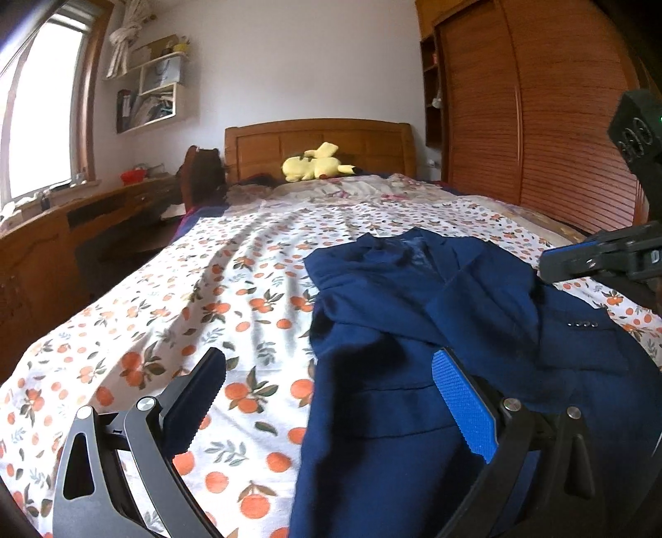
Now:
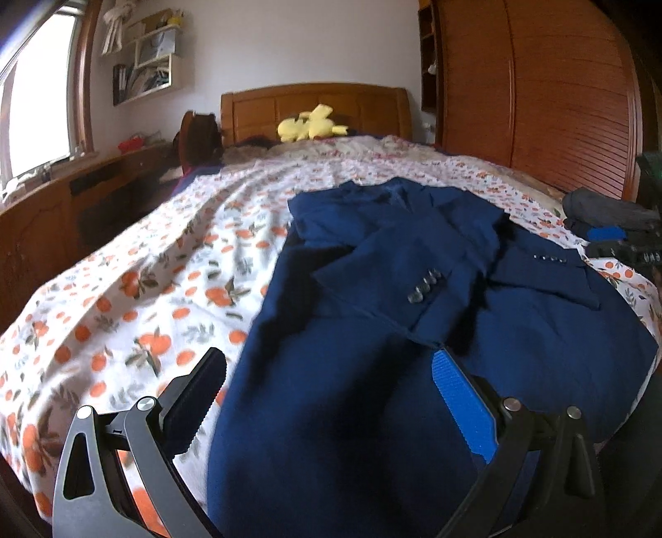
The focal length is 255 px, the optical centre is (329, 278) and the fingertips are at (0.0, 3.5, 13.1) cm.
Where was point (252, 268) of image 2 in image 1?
[275, 356]
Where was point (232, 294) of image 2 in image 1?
[256, 395]
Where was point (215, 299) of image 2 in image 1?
[237, 401]
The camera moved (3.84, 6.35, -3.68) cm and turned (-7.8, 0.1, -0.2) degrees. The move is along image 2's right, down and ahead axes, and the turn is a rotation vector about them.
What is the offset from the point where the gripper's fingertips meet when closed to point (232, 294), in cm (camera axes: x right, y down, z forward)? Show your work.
In image 1: (256, 395)
Lens distortion: too large to triangulate
Depth ≈ 27.2 cm
Right of the camera ≈ -11.0 cm
Down from the camera ≈ 1.8 cm
Offset = (right, down, depth) - fingertips = (-11.0, 1.8, 27.2) - (0.0, 3.5, 13.1) = (-11.0, -1.7, 14.1) cm
Between the fingers? no
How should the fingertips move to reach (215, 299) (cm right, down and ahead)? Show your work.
In image 1: (237, 401)
Lens distortion: too large to triangulate
Depth ≈ 26.2 cm
Right of the camera ≈ -12.6 cm
Down from the camera ≈ 2.3 cm
Offset = (right, down, depth) - fingertips = (-12.6, 2.3, 26.2) - (0.0, 3.5, 13.1) = (-12.6, -1.2, 13.1) cm
Between the fingers? no
